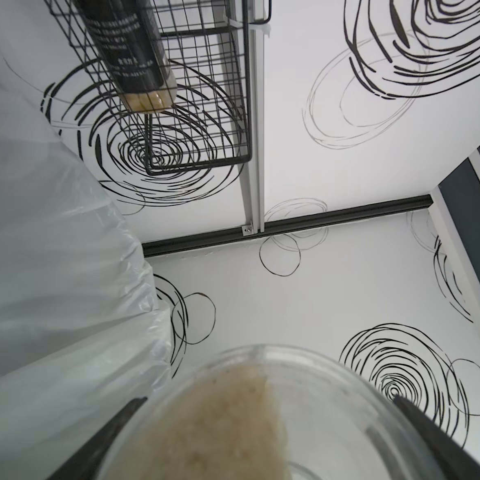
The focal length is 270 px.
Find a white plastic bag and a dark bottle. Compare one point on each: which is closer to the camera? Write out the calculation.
White plastic bag: at (5, 254), depth ≈ 17.0 cm
Dark bottle: at (127, 50), depth ≈ 15.0 cm
Compare the depths: 15.0 < 17.0
Closer: dark bottle
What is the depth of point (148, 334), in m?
0.23
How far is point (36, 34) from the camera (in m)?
0.29
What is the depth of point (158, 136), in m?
0.44
